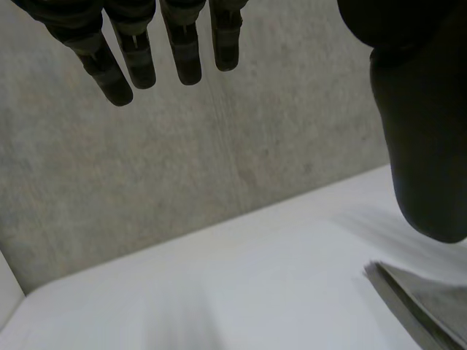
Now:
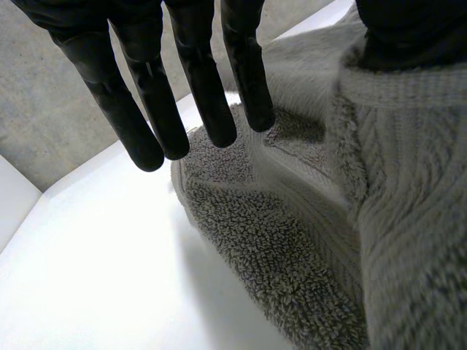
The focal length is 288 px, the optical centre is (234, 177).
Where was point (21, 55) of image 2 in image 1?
[60, 174]
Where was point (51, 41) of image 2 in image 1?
[89, 169]
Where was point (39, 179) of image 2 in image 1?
[27, 279]
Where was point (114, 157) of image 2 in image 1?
[107, 286]
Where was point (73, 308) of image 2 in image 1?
out of view
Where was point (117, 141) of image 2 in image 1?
[114, 260]
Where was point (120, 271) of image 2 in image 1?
out of view
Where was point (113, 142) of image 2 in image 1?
[110, 260]
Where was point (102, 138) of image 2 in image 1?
[101, 254]
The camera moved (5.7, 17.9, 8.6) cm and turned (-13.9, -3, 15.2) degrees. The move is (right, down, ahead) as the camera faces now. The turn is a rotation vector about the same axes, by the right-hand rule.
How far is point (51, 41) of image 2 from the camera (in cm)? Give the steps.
Match in image 1: (89, 169)
Lens distortion: small
With the camera's turn undone = (89, 169) rotated by (13.9, 3, -15.2) degrees = (98, 136)
Shift in y = 136 - 41 = 95 px
Pixels from centre = 136 - 177 = -41 px
Depth = (focal length * move down - pixels from centre * move ahead) / shift = (288 * 17.9 - (-41) * 8.6) / 95 = (5155.2 - (-352.6)) / 95 = 5507.8 / 95 = 58.0 cm
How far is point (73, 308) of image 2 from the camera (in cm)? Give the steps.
Match in image 1: out of view, so can't triangulate
Depth ≈ 28.5 cm
